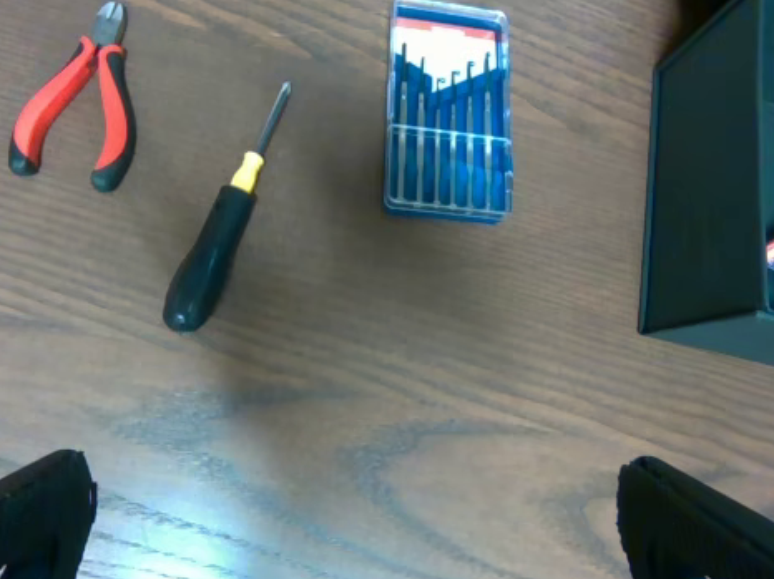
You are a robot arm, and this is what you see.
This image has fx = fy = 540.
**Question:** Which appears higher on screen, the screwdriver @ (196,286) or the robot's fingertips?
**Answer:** the screwdriver @ (196,286)

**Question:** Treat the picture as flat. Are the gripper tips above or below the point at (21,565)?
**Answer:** above

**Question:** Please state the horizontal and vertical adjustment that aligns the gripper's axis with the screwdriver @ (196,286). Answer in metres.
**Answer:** left: 0.077 metres, down: 0.039 metres

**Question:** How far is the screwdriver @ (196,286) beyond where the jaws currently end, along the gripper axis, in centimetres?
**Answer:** 16.3 centimetres

